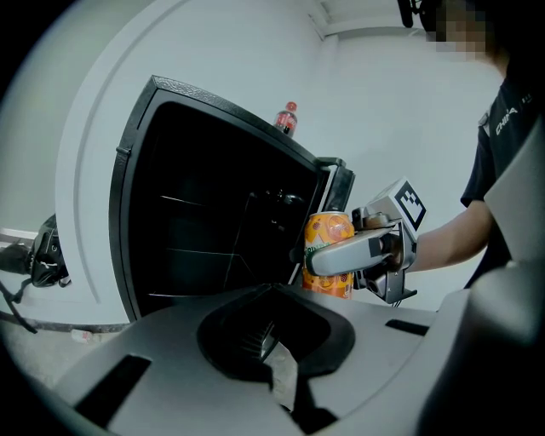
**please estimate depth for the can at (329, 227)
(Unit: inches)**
4.9

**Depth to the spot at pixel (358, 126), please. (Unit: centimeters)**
49.6

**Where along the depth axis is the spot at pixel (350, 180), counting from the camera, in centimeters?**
25.4

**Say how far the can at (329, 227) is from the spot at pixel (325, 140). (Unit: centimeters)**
64.5

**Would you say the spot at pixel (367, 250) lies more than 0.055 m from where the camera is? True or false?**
true

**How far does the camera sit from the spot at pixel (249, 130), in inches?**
6.9

